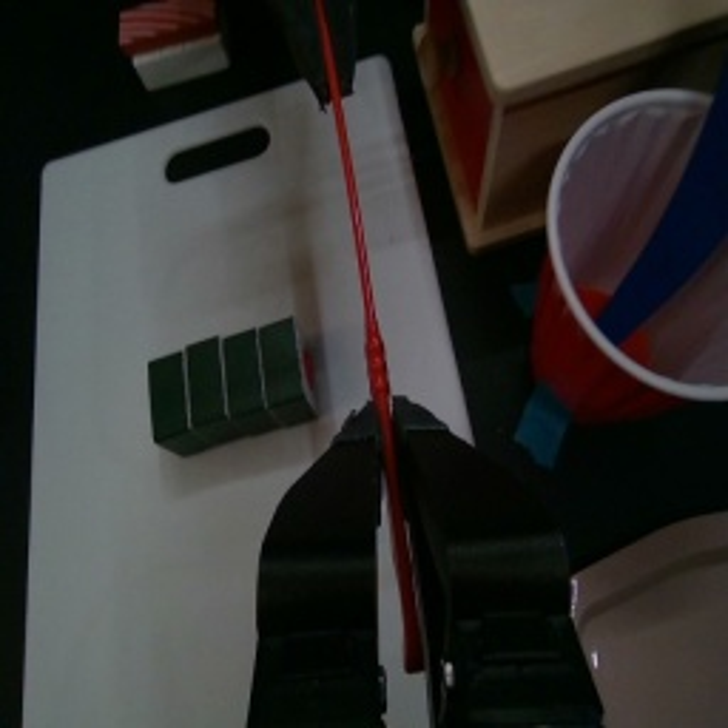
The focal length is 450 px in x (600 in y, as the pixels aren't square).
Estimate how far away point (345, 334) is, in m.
0.252
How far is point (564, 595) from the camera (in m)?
0.072
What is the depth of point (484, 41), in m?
0.182
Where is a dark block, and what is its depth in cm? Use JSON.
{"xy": [169, 391], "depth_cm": 22.0}
